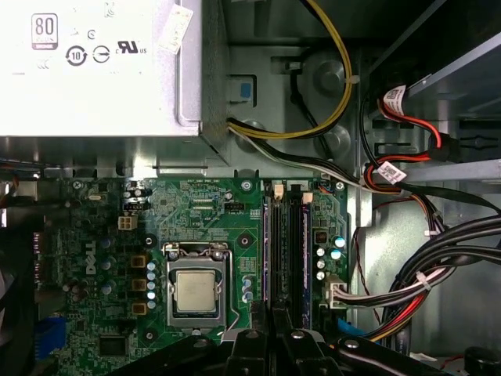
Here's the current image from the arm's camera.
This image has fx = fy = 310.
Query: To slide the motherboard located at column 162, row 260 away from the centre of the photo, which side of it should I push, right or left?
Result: Right.
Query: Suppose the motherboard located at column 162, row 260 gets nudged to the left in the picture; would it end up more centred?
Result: No.
